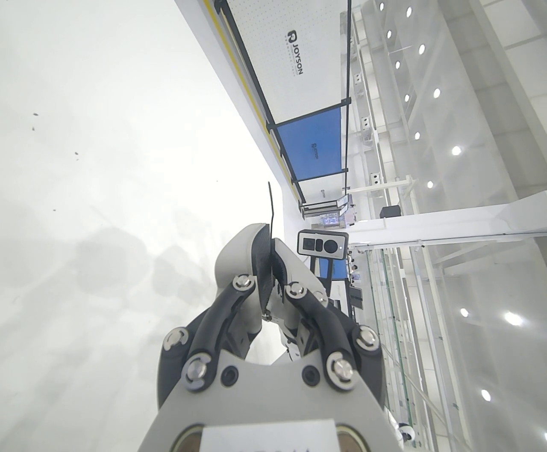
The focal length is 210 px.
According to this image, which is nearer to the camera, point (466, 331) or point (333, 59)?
point (333, 59)

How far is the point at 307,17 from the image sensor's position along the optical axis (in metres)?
1.501

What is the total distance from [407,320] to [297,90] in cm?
557.2

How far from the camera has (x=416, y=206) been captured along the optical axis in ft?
15.734

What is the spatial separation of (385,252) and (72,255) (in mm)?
6200

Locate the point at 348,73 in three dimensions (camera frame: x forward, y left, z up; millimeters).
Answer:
(1859, -742, 1609)

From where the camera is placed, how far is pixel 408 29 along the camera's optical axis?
4.558 metres

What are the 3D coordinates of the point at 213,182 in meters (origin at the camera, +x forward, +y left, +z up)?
(0.329, 0.101, 0.096)

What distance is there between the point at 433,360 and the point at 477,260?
2390 mm

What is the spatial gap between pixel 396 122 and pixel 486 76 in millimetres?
2262

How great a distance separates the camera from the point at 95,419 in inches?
5.67

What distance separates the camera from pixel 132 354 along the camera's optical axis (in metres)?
0.178

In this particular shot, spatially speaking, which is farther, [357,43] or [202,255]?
[357,43]

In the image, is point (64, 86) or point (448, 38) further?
point (448, 38)

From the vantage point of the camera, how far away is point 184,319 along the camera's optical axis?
24.2 cm

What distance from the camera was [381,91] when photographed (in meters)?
5.382

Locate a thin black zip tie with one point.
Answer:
[273,215]

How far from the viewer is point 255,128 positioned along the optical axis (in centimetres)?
208.2
